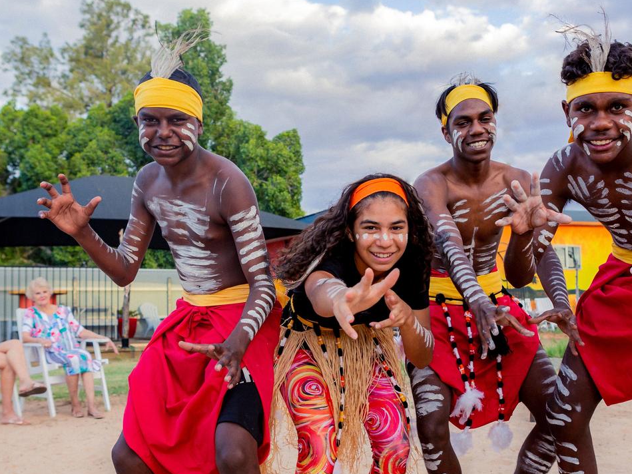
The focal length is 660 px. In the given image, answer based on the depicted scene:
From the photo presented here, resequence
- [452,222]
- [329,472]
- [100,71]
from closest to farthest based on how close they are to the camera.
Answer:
[329,472] → [452,222] → [100,71]

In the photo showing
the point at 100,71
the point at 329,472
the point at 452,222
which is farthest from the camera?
the point at 100,71

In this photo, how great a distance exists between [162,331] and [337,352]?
0.79m

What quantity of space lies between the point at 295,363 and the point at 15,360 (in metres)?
4.87

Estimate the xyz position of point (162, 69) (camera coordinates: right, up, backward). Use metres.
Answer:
(-0.69, 0.76, -3.02)

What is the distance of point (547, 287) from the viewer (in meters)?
3.23

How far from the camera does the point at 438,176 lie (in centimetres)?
336

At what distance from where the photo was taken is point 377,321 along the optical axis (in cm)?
286

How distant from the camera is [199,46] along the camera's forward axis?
20.1 m

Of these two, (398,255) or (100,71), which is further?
(100,71)

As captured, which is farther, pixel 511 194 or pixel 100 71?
pixel 100 71

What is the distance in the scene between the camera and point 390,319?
7.70 feet

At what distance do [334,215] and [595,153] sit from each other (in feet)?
3.77

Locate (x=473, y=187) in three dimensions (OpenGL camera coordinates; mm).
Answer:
(805, 253, -3357)

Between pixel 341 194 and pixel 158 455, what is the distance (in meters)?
1.33

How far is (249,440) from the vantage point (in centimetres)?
253

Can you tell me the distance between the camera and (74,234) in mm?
2840

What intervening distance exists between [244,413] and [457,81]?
6.61ft

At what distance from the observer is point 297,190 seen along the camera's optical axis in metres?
20.5

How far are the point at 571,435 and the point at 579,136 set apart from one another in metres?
1.29

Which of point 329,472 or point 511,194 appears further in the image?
point 511,194

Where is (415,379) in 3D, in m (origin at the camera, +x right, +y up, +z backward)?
(0.46, -0.67, -3.08)

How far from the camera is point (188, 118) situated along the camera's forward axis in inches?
116
